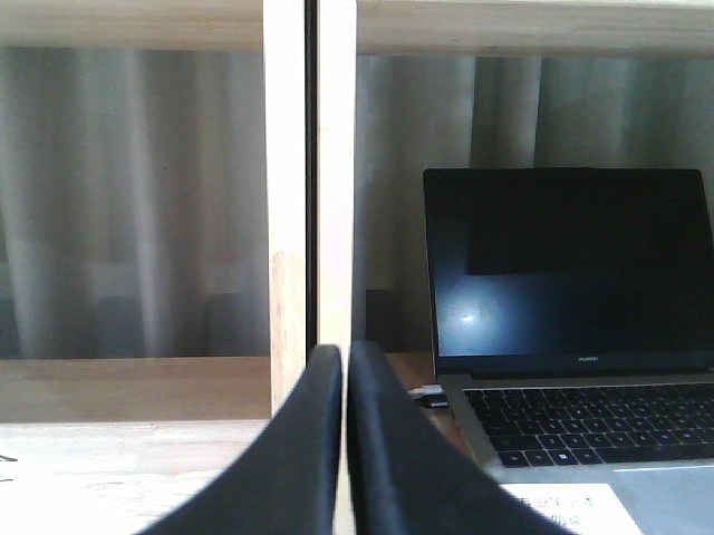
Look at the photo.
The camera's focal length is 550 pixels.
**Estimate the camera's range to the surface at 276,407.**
291 mm.

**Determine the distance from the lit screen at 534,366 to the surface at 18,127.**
The camera can't see the lit screen from here.

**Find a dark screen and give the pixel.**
569,269

